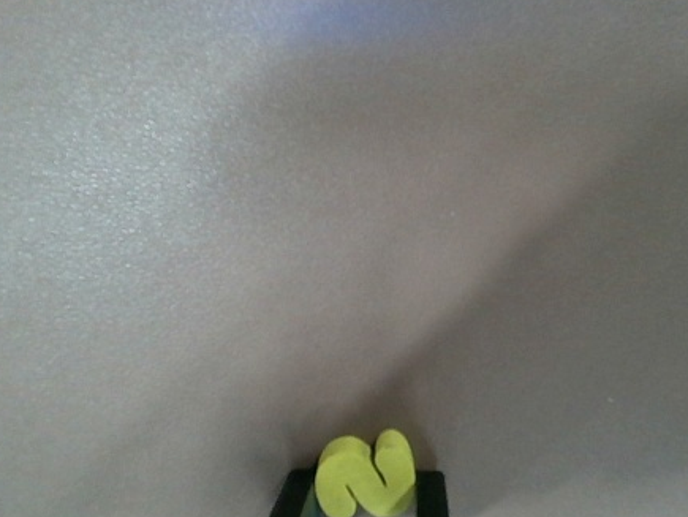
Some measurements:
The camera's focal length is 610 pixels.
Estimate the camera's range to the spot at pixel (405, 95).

Roughly 135 mm from the viewpoint.

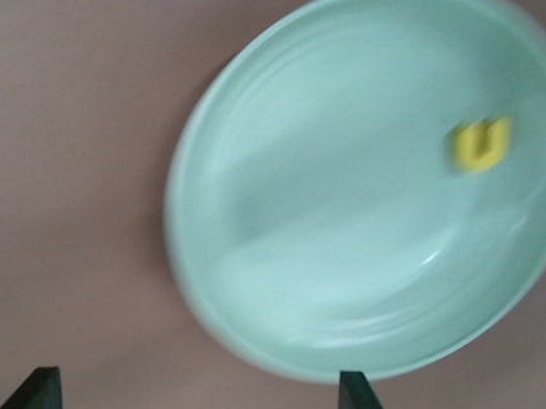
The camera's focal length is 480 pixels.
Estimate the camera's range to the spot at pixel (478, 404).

Roughly 323 mm from the viewpoint.

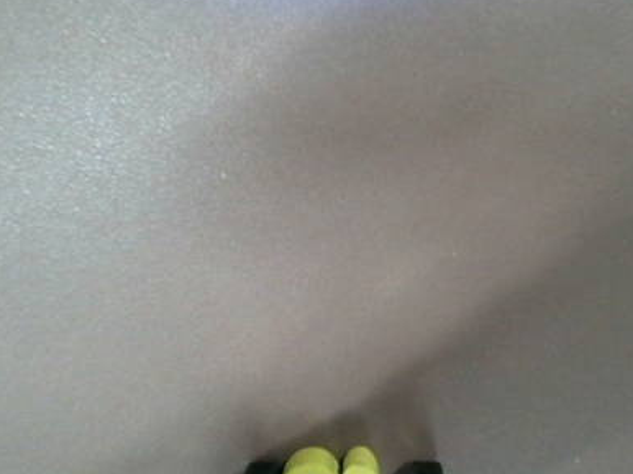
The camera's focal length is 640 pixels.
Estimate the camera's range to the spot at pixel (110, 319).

Roughly 152 mm from the viewpoint.

